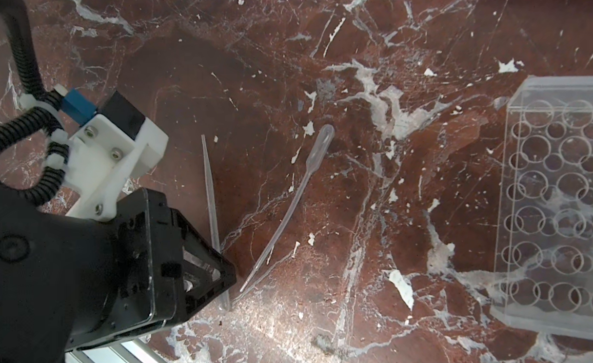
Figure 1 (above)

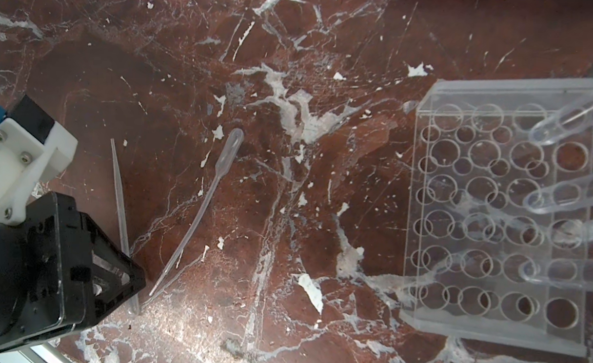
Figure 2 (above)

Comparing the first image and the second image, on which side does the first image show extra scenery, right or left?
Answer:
left
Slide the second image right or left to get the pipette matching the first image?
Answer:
right
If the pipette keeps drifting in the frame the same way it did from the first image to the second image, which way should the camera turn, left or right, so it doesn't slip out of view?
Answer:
left
